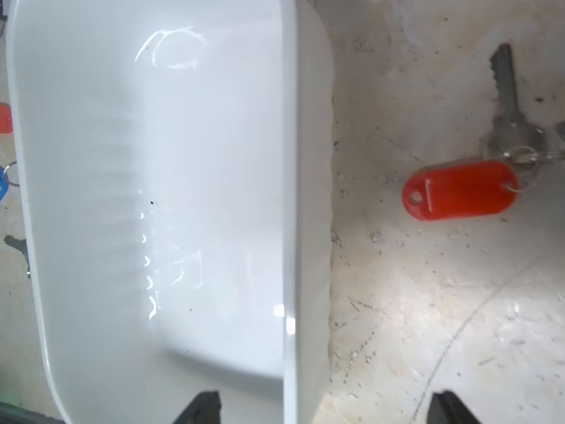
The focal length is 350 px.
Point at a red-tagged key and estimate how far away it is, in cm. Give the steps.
Location: (466, 189)
Opposite edges: (457, 163), (463, 216)
Span in the image = sqrt((463 - 457)^2 + (216 - 163)^2) = 53 px
Real span ≈ 2.2 cm
Distance from the camera = focal length * real span / span in the image = 350 * 2.2 / 53 = 14.5 cm
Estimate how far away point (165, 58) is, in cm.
20.8
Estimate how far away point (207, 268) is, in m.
0.221
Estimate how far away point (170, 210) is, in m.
0.226
